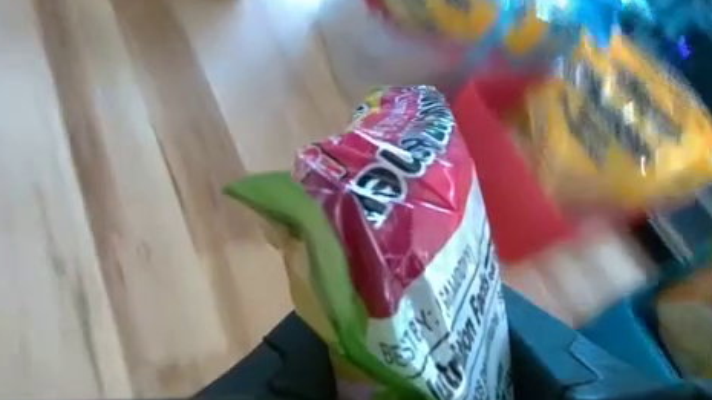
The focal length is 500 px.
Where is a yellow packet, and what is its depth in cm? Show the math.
Pixel: (633, 146)
Endpoints: (557, 77), (676, 196)
Apparent span = √((676 − 557)² + (196 − 77)²) = 168 px
Real span ≈ 11.5 cm
Distance = focal length × real span / apparent span = 500 × 11.5 / 168 = 34.2 cm
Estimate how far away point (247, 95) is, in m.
0.329
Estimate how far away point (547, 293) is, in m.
0.345
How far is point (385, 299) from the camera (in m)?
0.061
